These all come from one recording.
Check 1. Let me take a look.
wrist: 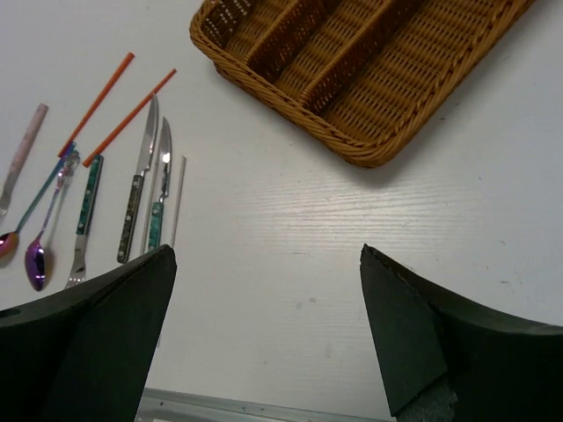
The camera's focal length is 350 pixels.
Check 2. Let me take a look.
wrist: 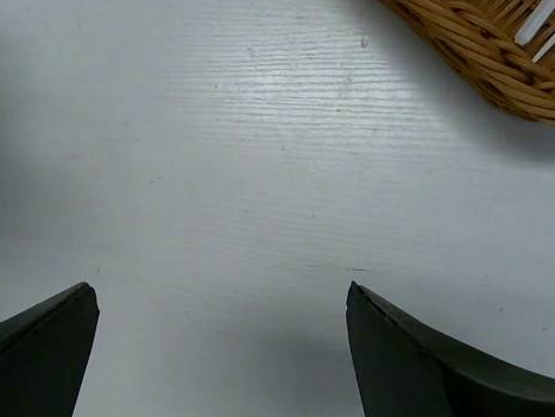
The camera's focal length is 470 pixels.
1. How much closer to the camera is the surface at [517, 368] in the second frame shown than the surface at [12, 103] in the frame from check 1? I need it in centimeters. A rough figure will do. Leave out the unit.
48
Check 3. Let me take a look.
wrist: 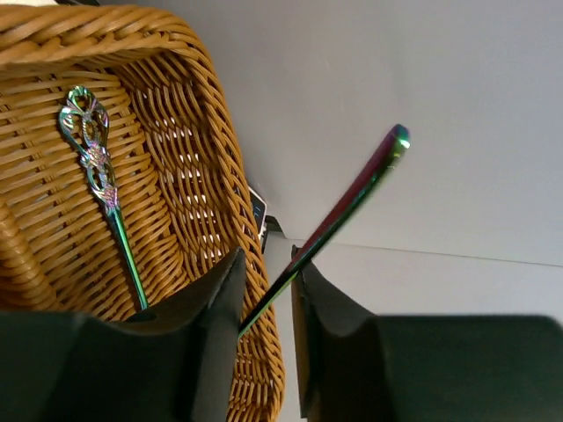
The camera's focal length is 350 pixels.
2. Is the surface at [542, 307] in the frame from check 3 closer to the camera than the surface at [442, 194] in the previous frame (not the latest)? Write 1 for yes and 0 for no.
0
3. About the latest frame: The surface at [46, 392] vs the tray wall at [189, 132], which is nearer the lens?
surface at [46, 392]
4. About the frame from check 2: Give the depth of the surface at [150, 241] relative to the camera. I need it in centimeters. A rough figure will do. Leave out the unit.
30
